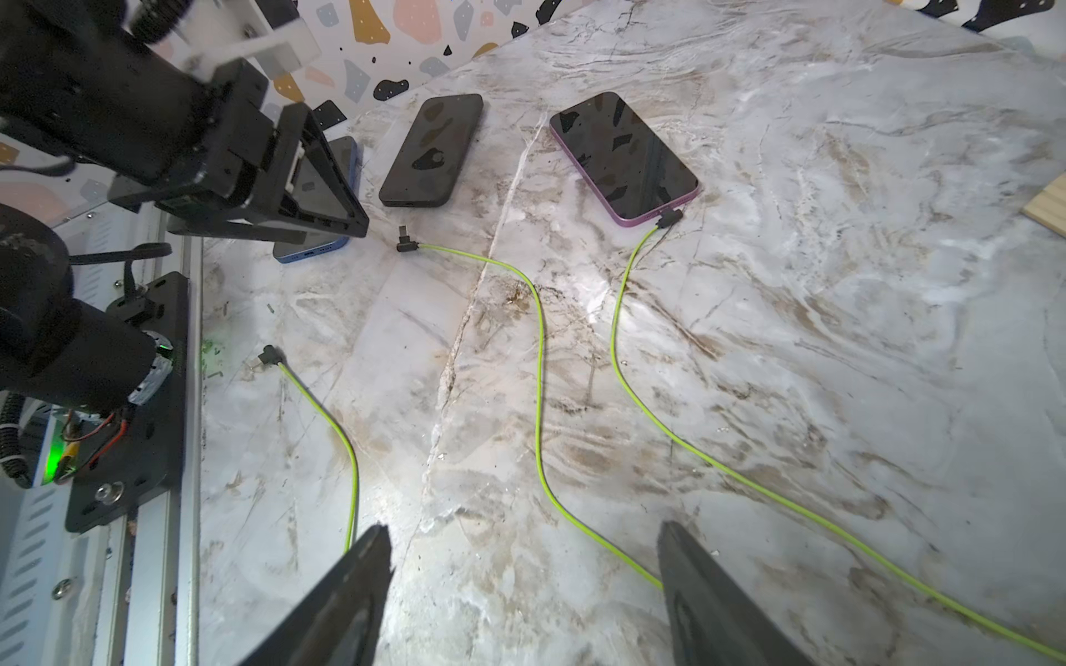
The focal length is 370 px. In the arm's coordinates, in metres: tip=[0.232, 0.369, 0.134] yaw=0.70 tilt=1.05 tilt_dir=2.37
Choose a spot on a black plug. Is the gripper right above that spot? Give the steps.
Black plug: at (405, 246)
Spot straight below the gripper: (564, 569)
Gap right in the image ≈ -0.121 m
Gap up in the image ≈ 0.216 m
Image right, in the arm's axes = (cos(yaw), sin(yaw)) = (cos(0.70), sin(0.70)) = (0.765, 0.644)
Image up, in the arm's axes = (-sin(yaw), cos(yaw)) = (-0.644, 0.765)
Move = gap right * image right + gap up * image up = -0.121 * (0.765, 0.644) + 0.216 * (-0.644, 0.765) = (-0.232, 0.087) m
New position = tip + move = (0.232, 0.369) + (-0.232, 0.087) = (0.000, 0.456) m
Distance to move = sqrt((-0.232)^2 + 0.087^2) = 0.248 m
Lined up (within 0.02 m)? 0.248 >= 0.02, so no
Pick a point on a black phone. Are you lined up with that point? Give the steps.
Black phone: at (423, 174)
Spot straight below the gripper: (564, 569)
Gap right in the image ≈ -0.117 m
Gap up in the image ≈ 0.297 m
Image right, in the arm's axes = (cos(yaw), sin(yaw)) = (cos(0.70), sin(0.70)) = (0.765, 0.644)
Image up, in the arm's axes = (-sin(yaw), cos(yaw)) = (-0.644, 0.765)
Move = gap right * image right + gap up * image up = -0.117 * (0.765, 0.644) + 0.297 * (-0.644, 0.765) = (-0.281, 0.152) m
New position = tip + move = (0.232, 0.369) + (-0.281, 0.152) = (-0.049, 0.521) m
Distance to move = sqrt((-0.281)^2 + 0.152^2) = 0.319 m
Lined up (within 0.02 m)? 0.319 >= 0.02, so no
